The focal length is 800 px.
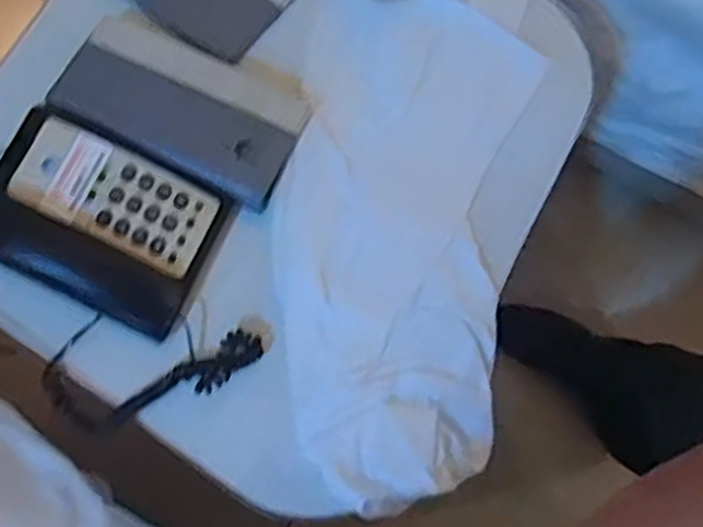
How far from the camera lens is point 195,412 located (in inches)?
27.48

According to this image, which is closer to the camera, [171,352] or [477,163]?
[171,352]

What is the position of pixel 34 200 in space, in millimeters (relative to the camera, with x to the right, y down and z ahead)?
(-290, -57, 699)

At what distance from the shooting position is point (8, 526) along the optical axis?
687 millimetres

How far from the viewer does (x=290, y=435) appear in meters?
0.703

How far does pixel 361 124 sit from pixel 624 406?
72.8 centimetres

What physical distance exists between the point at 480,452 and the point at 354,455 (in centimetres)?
11.8

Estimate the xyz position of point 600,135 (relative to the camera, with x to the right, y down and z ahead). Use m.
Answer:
(0.350, -0.185, 1.212)

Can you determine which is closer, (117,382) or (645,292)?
(117,382)

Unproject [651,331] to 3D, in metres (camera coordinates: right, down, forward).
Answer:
(0.477, 0.111, 1.383)

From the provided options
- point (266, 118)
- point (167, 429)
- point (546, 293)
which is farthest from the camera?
point (546, 293)

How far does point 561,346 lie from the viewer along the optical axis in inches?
52.16

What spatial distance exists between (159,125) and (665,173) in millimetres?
794

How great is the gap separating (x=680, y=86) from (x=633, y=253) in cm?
40.3

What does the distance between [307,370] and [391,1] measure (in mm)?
393

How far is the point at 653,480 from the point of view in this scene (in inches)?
14.74

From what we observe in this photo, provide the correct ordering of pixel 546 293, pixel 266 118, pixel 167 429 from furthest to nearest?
pixel 546 293
pixel 266 118
pixel 167 429

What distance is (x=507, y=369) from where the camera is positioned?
132.0 centimetres

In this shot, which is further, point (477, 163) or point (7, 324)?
point (477, 163)

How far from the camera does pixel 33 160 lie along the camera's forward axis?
711mm

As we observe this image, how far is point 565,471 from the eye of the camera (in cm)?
124.4

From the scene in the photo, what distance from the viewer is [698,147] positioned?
1.150 m

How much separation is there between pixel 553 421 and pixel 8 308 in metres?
0.869
